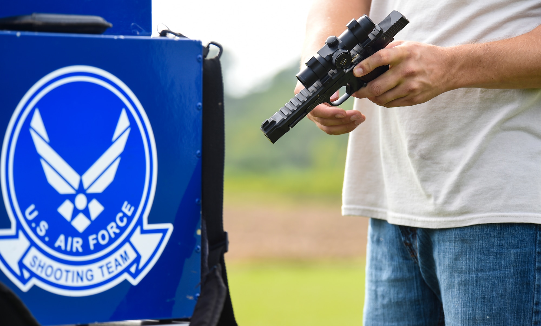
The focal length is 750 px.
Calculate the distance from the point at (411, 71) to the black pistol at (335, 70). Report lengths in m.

roughly 0.091 m

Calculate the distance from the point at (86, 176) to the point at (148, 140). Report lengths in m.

roughly 0.084 m

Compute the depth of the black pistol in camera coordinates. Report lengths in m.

roughly 0.907 m

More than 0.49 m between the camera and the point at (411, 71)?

yes

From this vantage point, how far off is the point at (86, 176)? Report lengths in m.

roughly 0.871 m

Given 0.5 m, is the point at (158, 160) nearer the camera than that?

no

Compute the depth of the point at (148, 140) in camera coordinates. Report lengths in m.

roughly 0.878 m

